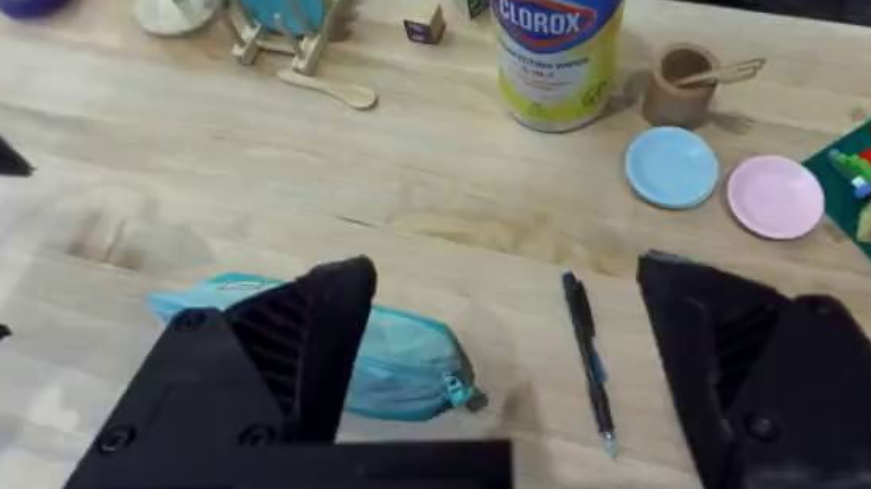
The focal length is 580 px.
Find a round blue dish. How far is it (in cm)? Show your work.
Location: (671, 157)
Edges: (625, 168), (717, 168)
Size in pixels = 717 - 625 = 92 px
Real size: about 8.0 cm
Distance = focal length * real size / size in pixels = 580 * 8.0 / 92 = 50.4 cm
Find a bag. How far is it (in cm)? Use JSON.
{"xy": [412, 375], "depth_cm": 39.2}
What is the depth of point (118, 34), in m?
0.641
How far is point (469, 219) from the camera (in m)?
0.518
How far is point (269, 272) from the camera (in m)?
0.511
